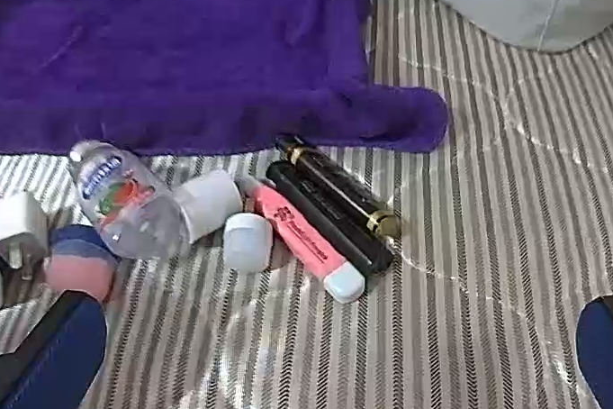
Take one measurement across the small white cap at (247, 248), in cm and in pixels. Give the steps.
Real size ≈ 2.9 cm
Endpoints: (247, 213), (247, 272)
Size in pixels = 272 - 213 = 59 px
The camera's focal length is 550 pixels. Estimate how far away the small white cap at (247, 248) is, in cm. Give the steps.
Depth = focal length · real size / size in pixels = 550 · 2.9 / 59 = 27.0 cm
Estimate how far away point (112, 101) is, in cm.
29.2
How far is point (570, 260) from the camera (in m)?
0.26
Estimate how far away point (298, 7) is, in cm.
39.8
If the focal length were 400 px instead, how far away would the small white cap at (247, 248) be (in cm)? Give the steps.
Depth = focal length · real size / size in pixels = 400 · 2.9 / 59 = 19.7 cm
